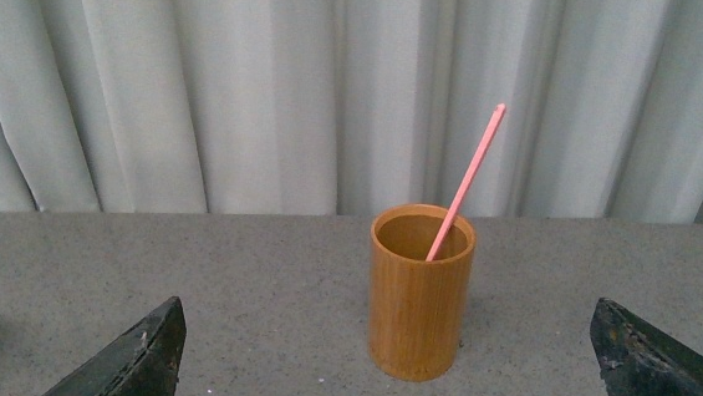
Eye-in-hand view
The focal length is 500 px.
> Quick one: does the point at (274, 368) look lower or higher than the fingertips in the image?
lower
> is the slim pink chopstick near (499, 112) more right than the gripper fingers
yes
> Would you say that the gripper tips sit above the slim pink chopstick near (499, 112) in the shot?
no
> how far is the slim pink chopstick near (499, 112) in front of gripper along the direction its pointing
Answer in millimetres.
293
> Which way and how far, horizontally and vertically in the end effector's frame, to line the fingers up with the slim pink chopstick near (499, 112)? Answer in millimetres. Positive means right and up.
[117, -65]
